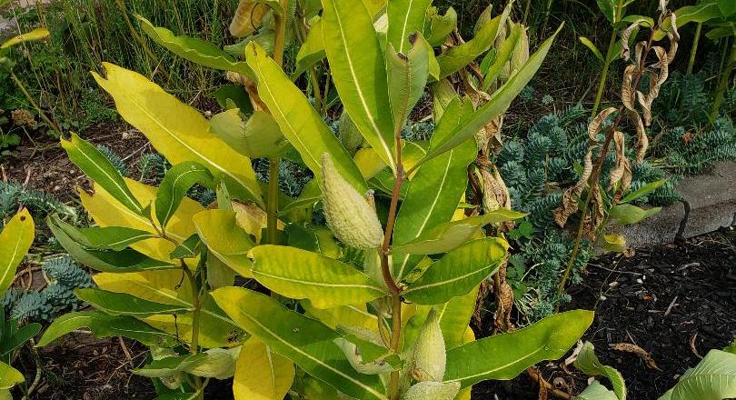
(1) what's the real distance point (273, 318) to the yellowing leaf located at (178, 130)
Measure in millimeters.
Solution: 240 millimeters
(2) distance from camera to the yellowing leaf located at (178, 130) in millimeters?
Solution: 1120 millimeters
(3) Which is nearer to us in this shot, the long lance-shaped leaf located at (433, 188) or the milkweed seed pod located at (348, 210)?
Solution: the milkweed seed pod
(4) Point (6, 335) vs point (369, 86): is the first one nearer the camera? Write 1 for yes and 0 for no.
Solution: 0
